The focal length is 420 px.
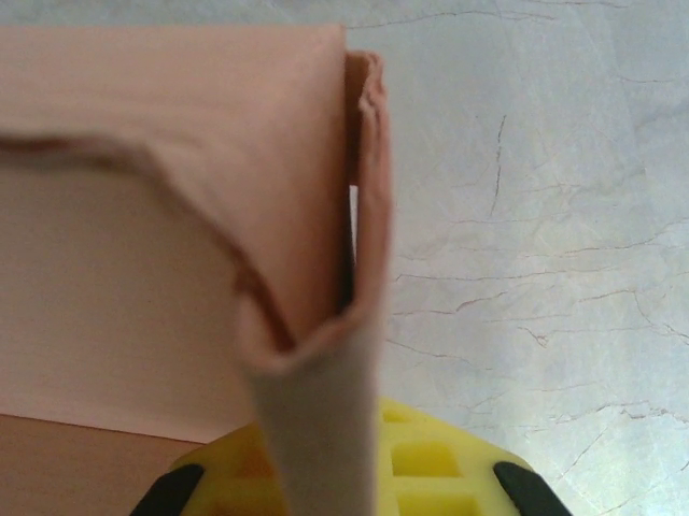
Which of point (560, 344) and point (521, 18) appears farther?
point (560, 344)

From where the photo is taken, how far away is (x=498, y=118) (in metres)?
0.19

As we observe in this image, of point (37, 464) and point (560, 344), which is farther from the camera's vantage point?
point (560, 344)

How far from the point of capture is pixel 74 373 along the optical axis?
0.15 metres

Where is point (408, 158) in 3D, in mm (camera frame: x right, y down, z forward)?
(29, -43, 179)

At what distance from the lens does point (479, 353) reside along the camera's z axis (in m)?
0.20

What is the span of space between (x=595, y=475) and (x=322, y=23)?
0.28m

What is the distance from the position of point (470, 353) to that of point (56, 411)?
17.3cm

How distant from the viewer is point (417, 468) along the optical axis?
0.237 feet

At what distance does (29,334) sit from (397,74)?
0.547 feet

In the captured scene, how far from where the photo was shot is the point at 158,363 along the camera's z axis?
150 millimetres

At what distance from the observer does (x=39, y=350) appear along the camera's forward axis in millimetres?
143

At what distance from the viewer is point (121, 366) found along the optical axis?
5.85 inches

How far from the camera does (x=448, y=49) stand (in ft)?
0.59

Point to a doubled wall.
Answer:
[323, 323]

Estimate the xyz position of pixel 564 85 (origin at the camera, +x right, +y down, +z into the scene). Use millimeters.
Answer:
(107, -83, 199)

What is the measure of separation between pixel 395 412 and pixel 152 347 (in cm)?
10.2

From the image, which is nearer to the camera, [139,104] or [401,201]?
[139,104]
